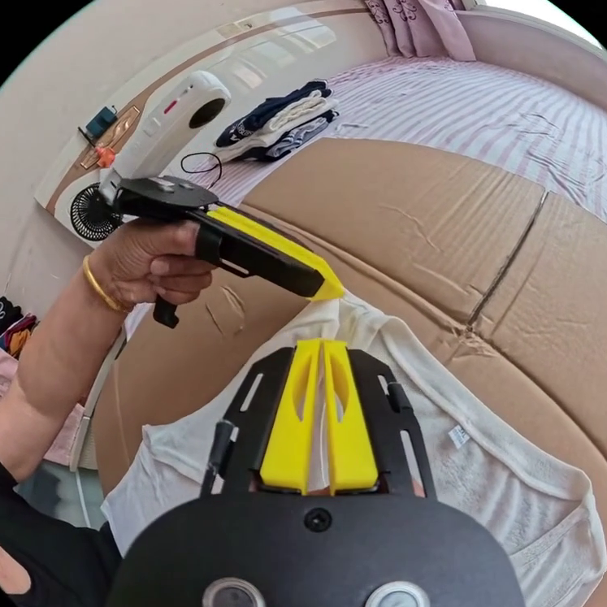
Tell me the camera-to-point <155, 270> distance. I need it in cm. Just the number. 15.5
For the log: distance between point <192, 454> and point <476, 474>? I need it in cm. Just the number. 34.5
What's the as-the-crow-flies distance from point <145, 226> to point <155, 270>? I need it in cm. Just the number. 3.5
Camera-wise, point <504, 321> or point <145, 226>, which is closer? point <145, 226>
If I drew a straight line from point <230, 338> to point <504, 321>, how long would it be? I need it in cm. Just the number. 35.9
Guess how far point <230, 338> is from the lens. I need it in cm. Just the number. 34.4
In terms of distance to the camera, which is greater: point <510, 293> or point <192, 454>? point <192, 454>
